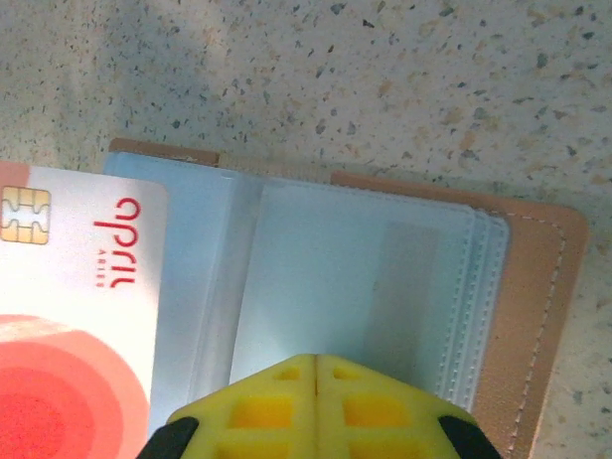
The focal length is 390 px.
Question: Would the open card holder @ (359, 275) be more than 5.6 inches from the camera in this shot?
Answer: No.

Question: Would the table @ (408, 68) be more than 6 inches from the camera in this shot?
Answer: No.

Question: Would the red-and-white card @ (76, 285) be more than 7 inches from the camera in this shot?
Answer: No.

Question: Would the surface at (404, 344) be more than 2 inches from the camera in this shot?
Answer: Yes.

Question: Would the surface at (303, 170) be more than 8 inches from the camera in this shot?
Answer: No.

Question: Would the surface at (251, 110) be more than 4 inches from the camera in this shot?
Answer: Yes.

